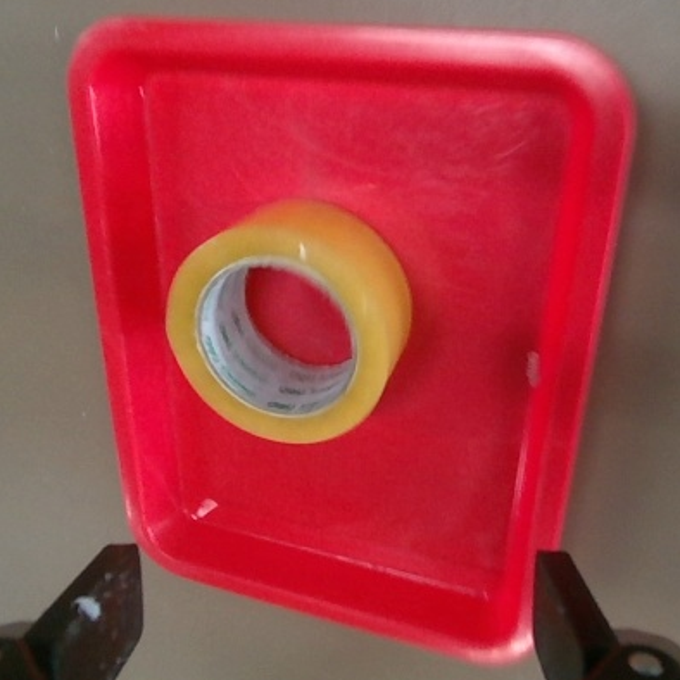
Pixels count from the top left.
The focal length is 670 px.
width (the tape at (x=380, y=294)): 13 centimeters
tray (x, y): (x=589, y=302)
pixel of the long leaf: Not in view
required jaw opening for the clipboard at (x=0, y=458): Not in frame
